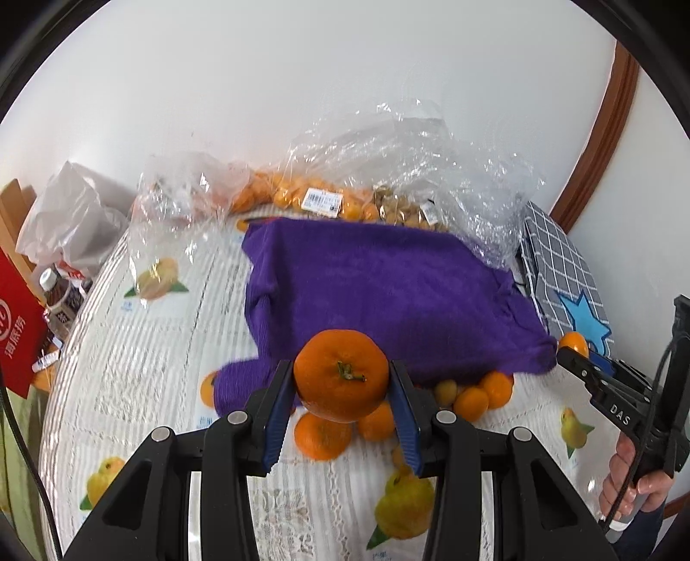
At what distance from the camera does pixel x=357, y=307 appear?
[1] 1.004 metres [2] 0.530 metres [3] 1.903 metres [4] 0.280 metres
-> [4] 0.280 metres
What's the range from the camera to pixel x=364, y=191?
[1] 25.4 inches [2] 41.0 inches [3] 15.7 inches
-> [3] 15.7 inches
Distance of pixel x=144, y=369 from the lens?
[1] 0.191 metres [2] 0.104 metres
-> [1] 0.191 metres
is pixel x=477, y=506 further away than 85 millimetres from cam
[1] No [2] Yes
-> [1] No
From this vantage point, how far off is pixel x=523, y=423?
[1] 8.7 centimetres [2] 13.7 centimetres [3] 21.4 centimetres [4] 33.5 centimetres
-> [3] 21.4 centimetres
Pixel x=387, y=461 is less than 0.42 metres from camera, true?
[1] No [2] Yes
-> [2] Yes
